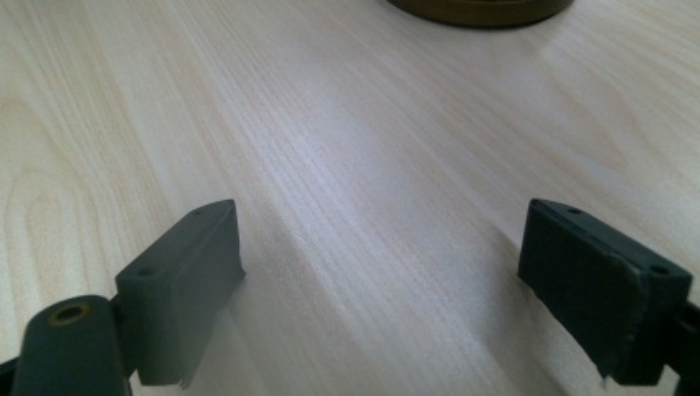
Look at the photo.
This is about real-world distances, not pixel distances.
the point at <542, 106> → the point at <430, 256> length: 8 centimetres
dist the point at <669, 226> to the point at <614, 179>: 2 centimetres
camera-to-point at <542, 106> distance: 13 centimetres
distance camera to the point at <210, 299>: 7 centimetres
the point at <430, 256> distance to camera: 10 centimetres
